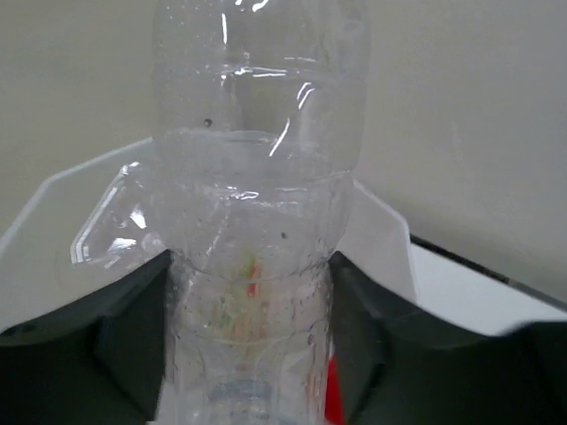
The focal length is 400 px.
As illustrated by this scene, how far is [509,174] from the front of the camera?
20.07 inches

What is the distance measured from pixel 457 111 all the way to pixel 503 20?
4.25 inches

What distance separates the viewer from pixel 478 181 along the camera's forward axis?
1.759ft

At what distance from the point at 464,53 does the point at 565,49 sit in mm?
90

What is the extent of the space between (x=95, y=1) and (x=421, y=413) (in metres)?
0.415

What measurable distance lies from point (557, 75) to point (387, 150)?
210 millimetres

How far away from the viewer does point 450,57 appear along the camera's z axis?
17.80 inches

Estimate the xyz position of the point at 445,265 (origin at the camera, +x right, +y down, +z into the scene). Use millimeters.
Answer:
(229, 75, 566)

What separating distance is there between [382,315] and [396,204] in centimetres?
56.4

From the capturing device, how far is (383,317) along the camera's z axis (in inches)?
3.24

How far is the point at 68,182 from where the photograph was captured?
0.760ft

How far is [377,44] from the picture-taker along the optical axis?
1.573 feet

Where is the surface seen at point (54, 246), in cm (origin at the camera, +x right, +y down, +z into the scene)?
(-13.5, 2.0, 22.5)

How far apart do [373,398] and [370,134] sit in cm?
51.9

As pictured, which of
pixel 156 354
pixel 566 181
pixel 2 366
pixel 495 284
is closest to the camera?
pixel 2 366

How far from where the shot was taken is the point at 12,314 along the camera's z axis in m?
0.186

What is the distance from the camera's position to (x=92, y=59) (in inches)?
14.79

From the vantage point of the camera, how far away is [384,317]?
0.270ft

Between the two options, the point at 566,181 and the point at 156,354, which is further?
the point at 566,181

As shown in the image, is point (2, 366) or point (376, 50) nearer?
point (2, 366)

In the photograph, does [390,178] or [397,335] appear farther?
[390,178]

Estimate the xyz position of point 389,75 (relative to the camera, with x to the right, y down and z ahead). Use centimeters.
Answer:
(13.2, -17.1, 49.8)

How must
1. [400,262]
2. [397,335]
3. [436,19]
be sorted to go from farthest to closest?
[436,19]
[400,262]
[397,335]
